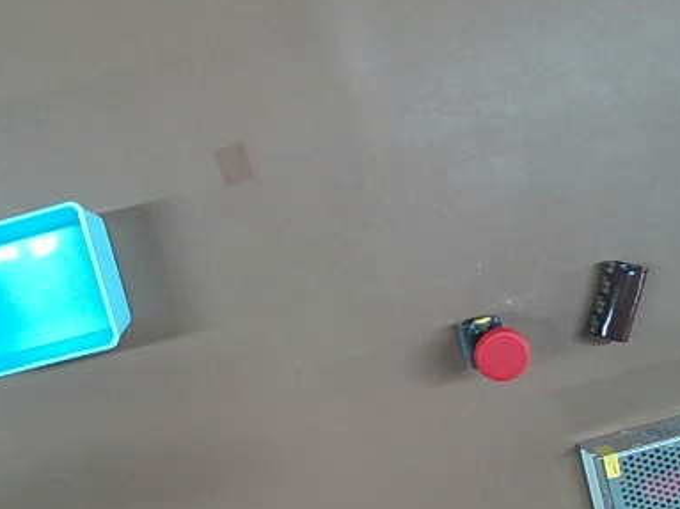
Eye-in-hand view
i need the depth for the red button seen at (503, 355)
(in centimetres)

48.8 cm.

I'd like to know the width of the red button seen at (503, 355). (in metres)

0.039 m.

